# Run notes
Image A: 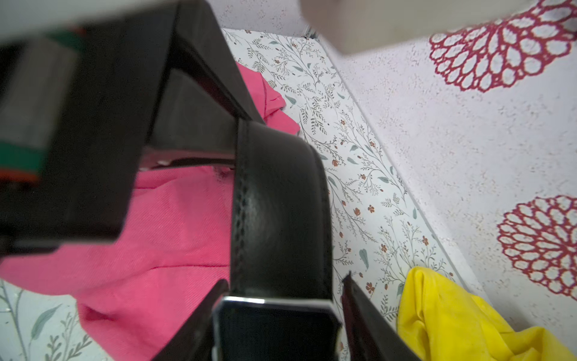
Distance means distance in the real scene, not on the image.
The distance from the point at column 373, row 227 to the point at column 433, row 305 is 14.7cm.
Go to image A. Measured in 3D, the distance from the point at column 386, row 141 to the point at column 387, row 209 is 20.0cm.
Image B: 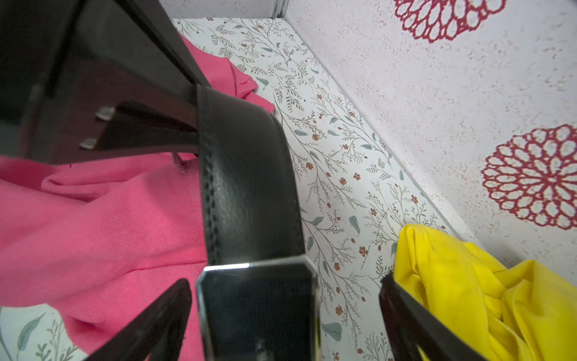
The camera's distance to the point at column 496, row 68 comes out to 34.7cm.
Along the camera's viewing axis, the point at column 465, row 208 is 45.4cm out.
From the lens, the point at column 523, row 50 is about 31.8cm away.
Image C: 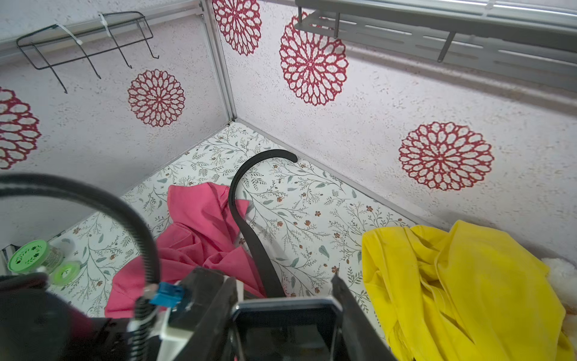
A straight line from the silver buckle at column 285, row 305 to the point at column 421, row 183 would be 56.3cm long.
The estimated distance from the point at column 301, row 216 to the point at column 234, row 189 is 22.0cm.
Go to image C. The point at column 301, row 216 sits 56.2cm from the camera.
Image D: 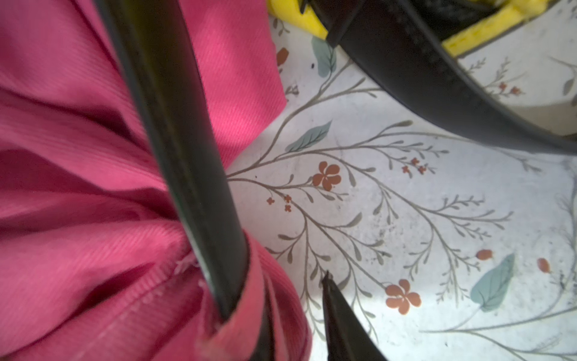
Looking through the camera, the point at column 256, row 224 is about 11.8cm away.
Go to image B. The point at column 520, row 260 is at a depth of 41.0cm.
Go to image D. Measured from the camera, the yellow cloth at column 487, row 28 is 7.2cm away.
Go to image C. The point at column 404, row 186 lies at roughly 55.7cm from the camera.
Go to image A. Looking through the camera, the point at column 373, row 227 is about 41.1cm away.
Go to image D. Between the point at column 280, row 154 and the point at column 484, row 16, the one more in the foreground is the point at column 484, row 16.
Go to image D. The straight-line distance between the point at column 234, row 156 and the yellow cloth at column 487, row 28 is 11.7cm.
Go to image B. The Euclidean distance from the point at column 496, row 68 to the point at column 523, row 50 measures 3.4cm.
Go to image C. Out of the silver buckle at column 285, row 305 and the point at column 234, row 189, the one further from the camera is the point at column 234, row 189.
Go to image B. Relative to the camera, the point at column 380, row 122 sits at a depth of 53.3cm.
